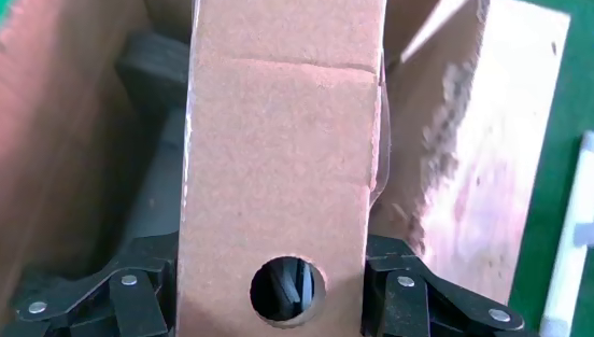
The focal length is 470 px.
<question>What's the depth to the spot at pixel (531, 264)? (in mm) Format: JSON</question>
<answer>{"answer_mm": 1292}</answer>
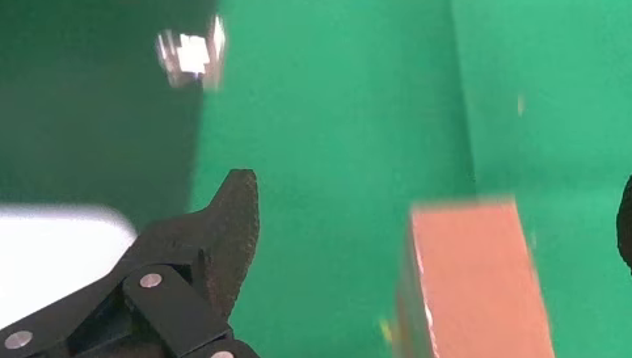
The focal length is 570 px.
<question>What's the depth to the spot at pixel (574, 51)? (in mm) Format: JSON</question>
<answer>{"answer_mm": 530}</answer>
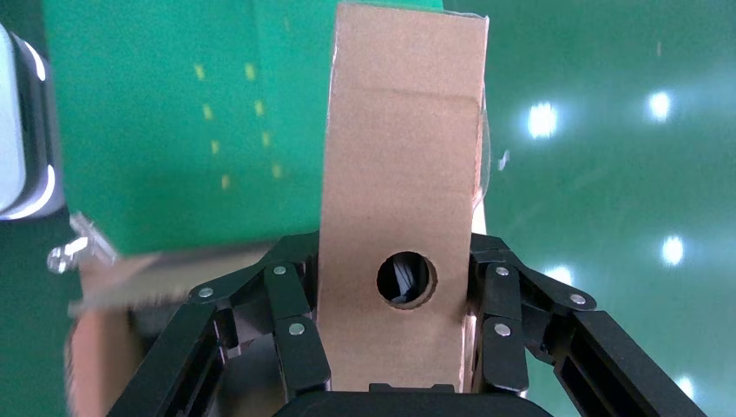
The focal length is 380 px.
<question>What's the depth to the spot at pixel (601, 20)? (in mm) Format: JSON</question>
<answer>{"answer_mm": 699}</answer>
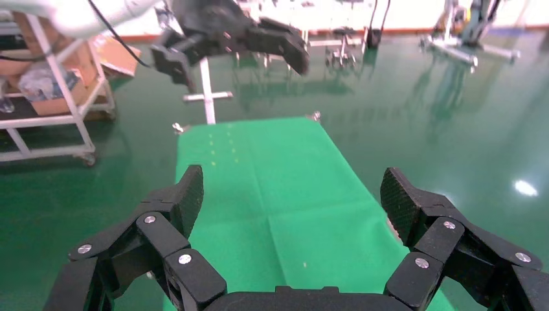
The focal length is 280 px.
<question>What's the depth to the spot at pixel (279, 202)? (in mm) Format: JSON</question>
<answer>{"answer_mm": 831}</answer>
